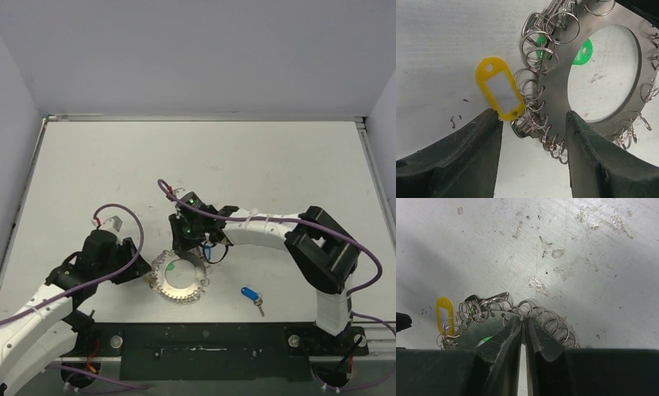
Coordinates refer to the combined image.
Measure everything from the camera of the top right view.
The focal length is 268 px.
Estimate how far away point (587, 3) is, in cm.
19.7
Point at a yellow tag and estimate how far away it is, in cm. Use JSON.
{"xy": [498, 88], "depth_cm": 18.0}
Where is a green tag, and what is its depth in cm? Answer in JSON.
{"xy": [583, 53], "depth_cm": 21.0}
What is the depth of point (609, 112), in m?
0.249
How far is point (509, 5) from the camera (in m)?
0.167
